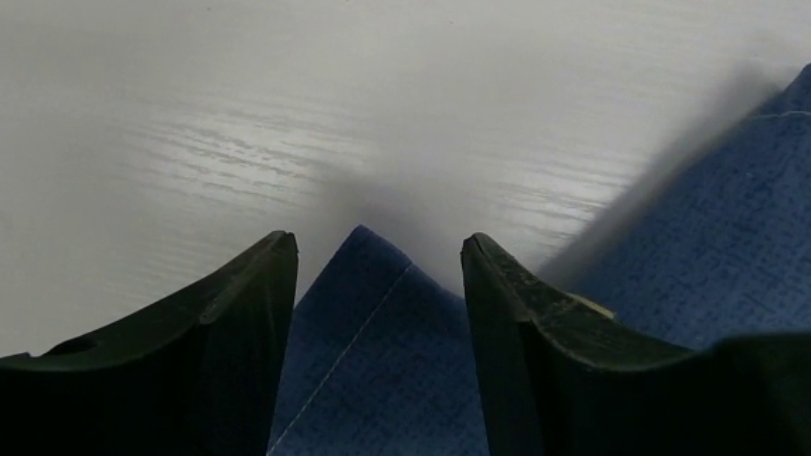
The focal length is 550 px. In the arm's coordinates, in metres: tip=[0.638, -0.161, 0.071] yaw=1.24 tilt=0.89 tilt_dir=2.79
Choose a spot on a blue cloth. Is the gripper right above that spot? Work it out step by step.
Blue cloth: at (739, 252)
Spot straight below the gripper: (380, 229)
Offset right in the picture ≈ 0.107 m
Offset up in the picture ≈ -0.007 m
Picture right, in the arm's axes = (cos(yaw), sin(yaw)) = (cos(1.24), sin(1.24)) = (0.325, 0.946)
Picture up, in the arm's axes = (-sin(yaw), cos(yaw)) = (-0.946, 0.325)
Move = offset right × picture right + offset up × picture up = 0.107 × (0.325, 0.946) + (-0.007) × (-0.946, 0.325) = (0.041, 0.099) m
New position = tip + move = (0.638, -0.161) + (0.041, 0.099) = (0.679, -0.062) m
Distance to move = √(0.041² + 0.099²) = 0.107 m
Lined up (within 0.02 m)? 0.107 ≥ 0.02, so no
